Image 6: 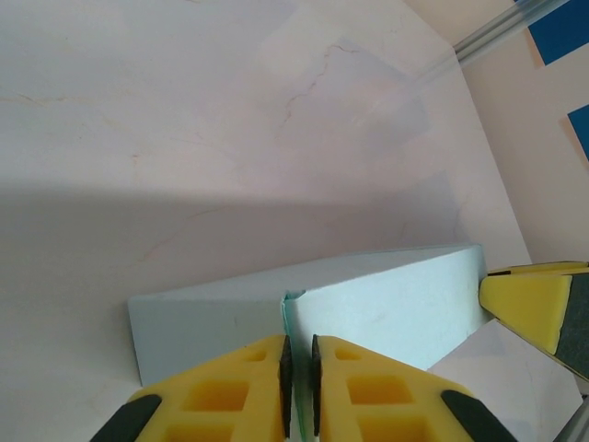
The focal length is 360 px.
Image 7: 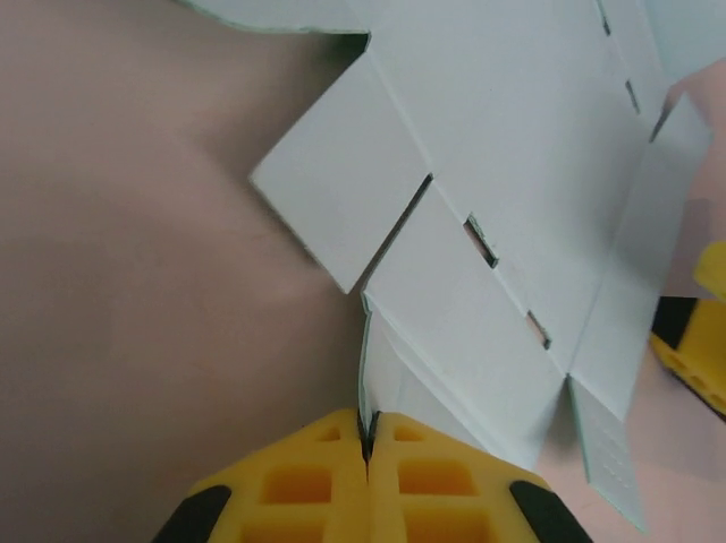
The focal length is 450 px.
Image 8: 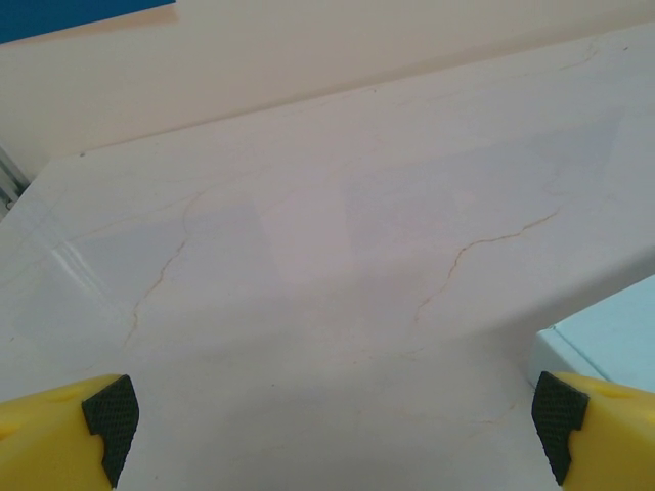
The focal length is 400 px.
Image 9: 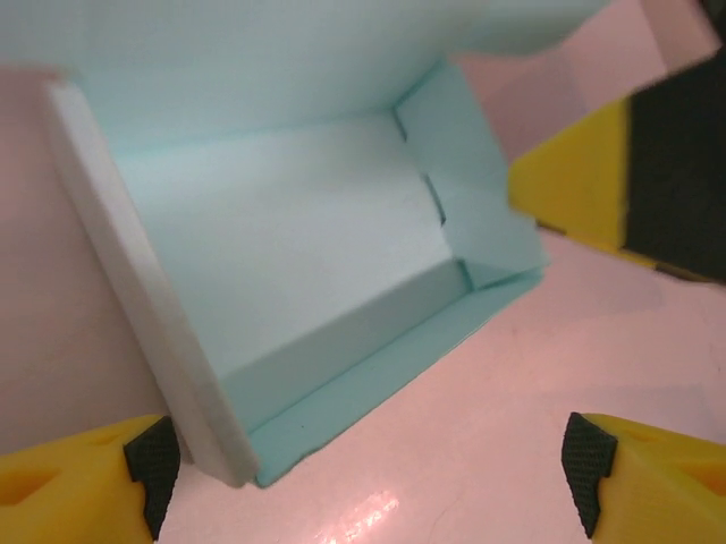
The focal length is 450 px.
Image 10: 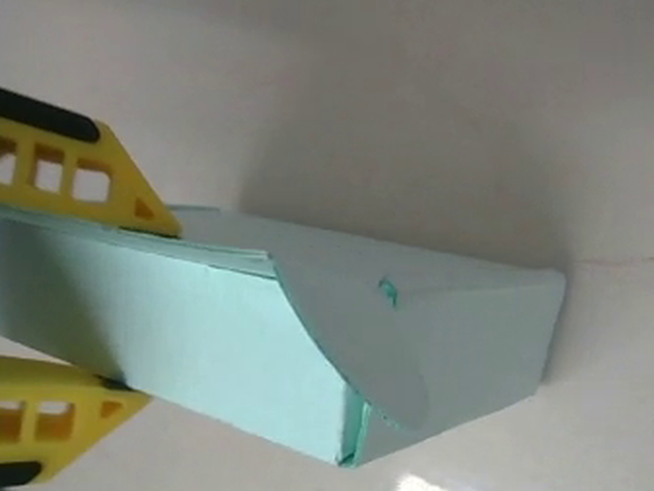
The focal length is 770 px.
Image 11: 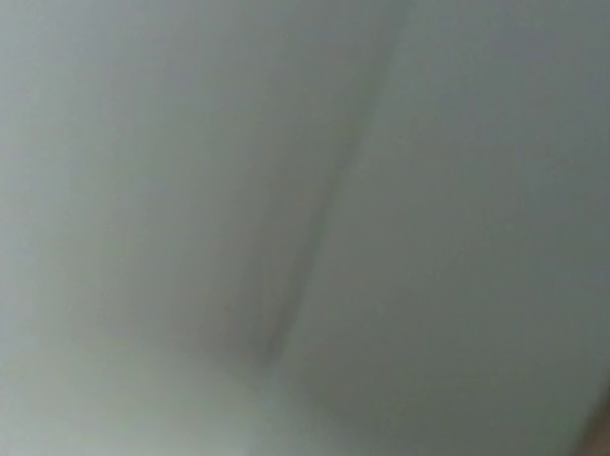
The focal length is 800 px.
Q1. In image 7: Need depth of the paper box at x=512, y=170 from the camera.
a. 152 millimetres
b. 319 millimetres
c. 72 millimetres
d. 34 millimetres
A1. a

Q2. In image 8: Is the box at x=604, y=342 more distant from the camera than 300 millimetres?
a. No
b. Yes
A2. a

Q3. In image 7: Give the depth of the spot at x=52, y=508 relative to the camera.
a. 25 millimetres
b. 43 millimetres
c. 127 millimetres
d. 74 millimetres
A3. d

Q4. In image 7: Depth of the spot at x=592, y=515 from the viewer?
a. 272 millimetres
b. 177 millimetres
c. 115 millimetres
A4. b

